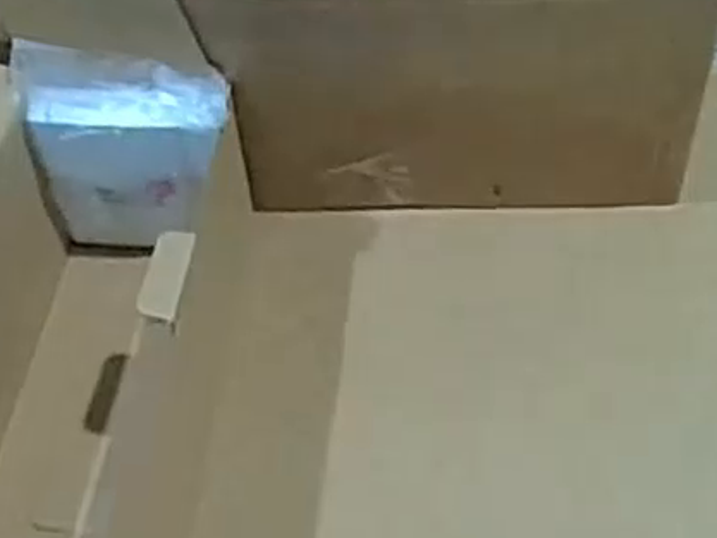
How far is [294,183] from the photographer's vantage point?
55.7 cm

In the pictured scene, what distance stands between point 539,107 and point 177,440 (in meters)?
0.213

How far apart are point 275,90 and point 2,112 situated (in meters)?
0.118

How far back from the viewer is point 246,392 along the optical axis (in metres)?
0.507

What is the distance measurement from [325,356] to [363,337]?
0.020 metres

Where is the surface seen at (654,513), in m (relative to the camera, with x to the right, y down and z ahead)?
(0.117, 0.096, 0.463)

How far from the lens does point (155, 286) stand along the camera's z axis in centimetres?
43.2

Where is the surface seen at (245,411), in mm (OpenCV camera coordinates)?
(-48, 60, 501)

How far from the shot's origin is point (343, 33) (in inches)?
18.83

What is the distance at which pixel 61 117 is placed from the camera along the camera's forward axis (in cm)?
49.4

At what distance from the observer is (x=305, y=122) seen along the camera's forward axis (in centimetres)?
52.6

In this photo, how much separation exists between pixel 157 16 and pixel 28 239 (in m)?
0.124

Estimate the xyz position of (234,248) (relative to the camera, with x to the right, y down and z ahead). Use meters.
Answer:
(-0.060, -0.011, 0.560)

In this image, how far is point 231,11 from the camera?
18.47 inches

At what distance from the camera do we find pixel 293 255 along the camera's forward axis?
55.8 centimetres

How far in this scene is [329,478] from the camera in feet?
1.592

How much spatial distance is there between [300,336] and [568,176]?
14.8cm
